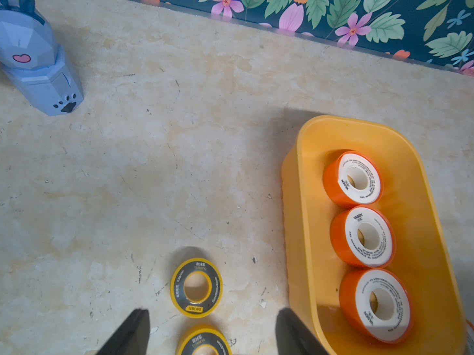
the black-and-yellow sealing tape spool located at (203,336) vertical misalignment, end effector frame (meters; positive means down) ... 0.122
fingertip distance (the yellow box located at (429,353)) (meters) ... 0.246
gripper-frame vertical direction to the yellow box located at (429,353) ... down
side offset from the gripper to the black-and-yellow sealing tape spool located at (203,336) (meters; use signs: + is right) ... -0.013
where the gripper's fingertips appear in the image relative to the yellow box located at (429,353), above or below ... above
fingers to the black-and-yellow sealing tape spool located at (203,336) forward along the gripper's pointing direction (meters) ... 0.069
